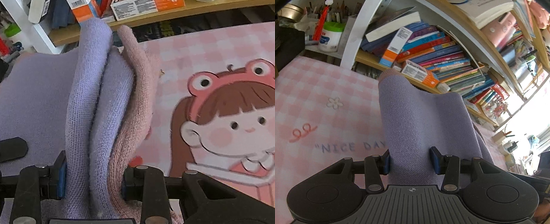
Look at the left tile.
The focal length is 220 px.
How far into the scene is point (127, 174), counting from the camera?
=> 10.2 centimetres
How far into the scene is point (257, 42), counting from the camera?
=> 32.5 centimetres
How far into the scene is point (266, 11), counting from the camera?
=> 46.3 centimetres
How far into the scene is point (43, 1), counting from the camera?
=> 36.8 centimetres
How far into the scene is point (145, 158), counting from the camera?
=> 26.3 centimetres
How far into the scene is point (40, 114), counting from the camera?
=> 16.6 centimetres
